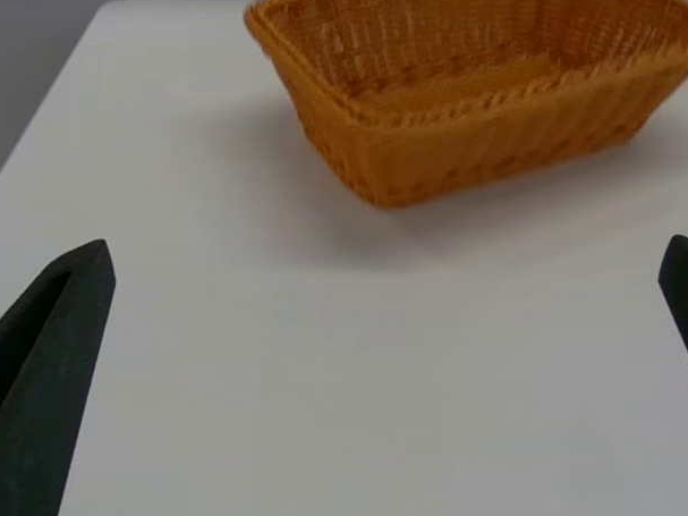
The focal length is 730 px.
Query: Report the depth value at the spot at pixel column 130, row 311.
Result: 40.9 cm.
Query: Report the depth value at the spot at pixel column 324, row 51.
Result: 54.7 cm.
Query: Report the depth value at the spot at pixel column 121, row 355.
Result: 38.6 cm.
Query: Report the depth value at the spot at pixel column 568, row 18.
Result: 60.9 cm.
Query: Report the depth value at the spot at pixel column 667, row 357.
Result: 39.3 cm.
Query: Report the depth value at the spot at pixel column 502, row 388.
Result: 37.4 cm.
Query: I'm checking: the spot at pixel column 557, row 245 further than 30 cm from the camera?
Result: Yes.
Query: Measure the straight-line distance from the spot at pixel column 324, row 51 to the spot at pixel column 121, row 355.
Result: 28.0 cm.
